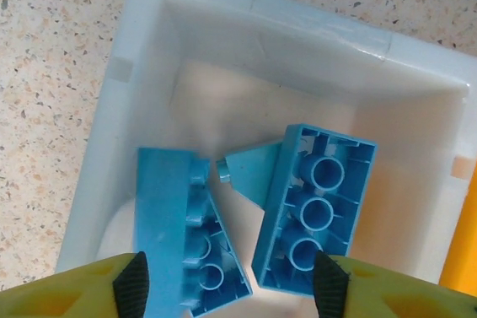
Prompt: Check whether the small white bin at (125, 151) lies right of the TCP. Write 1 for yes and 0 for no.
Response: 0

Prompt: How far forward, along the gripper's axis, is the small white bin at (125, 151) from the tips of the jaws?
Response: 2.6 centimeters

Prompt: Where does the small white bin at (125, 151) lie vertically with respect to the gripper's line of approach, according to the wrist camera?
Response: Up: 2.5 centimeters

